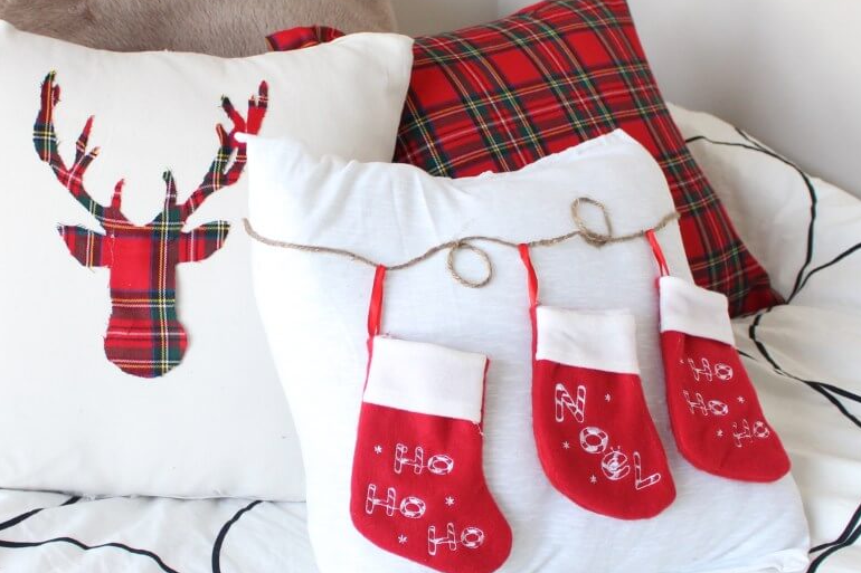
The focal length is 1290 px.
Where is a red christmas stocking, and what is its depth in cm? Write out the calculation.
Pixel: (426, 455)
Edge pixels: (382, 267), (448, 572)
Span in pixels = sqrt((448 - 382)**2 + (572 - 267)**2) = 312 px
True span ~ 22.5 cm
Depth = focal length * true span / span in pixels = 1290 * 22.5 / 312 = 93.0 cm
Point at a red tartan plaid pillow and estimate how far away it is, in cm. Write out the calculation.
Pixel: (558, 112)
Edge pixels: (283, 31), (779, 298)
Span in pixels = sqrt((779 - 283)**2 + (298 - 31)**2) = 563 px
True span ~ 55.5 cm
Depth = focal length * true span / span in pixels = 1290 * 55.5 / 563 = 127.2 cm
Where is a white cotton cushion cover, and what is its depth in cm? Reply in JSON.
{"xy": [47, 307], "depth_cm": 106.7}
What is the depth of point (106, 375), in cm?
105.9
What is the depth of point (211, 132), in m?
1.104
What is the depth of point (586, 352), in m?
0.967
